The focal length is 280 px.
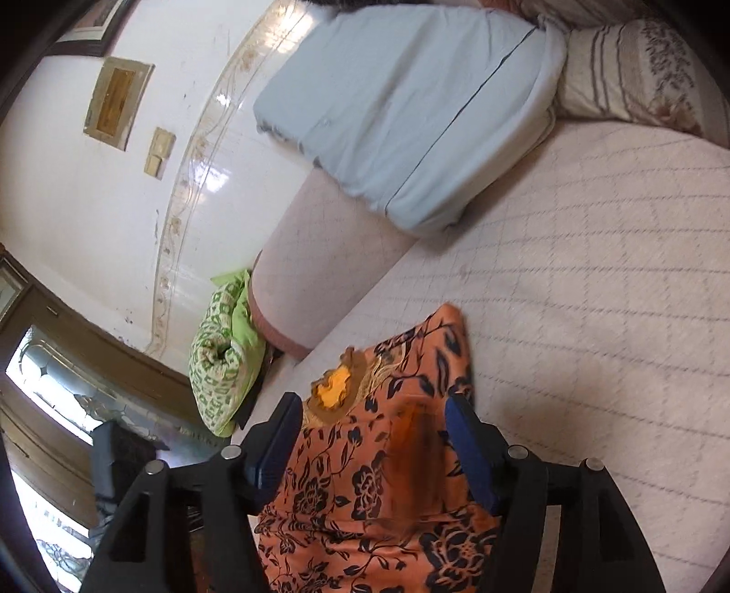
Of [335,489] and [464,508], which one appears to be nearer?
[464,508]

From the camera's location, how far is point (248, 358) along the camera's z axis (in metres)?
0.62

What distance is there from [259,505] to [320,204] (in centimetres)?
47.8

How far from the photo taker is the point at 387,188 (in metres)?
0.28

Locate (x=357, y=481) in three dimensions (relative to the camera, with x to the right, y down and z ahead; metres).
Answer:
(-0.012, 0.165, 0.253)

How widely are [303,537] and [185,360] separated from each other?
1260 mm

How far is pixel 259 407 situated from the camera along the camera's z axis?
0.71 meters

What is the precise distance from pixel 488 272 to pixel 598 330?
0.441 feet

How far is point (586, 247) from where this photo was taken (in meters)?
0.17

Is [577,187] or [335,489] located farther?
[335,489]

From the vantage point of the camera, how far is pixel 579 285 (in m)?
0.16

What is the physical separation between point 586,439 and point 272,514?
447 mm

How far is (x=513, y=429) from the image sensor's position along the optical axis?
6.52 inches

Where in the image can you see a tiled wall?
(114,205)

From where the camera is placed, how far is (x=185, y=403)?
3.559 ft

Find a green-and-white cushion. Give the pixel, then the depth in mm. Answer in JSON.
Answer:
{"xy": [224, 356], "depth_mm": 638}

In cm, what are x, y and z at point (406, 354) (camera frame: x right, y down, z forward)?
(4.1, 3.8, 30.1)

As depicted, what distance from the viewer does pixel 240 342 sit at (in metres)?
0.62

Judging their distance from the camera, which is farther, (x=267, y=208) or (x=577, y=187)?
(x=267, y=208)
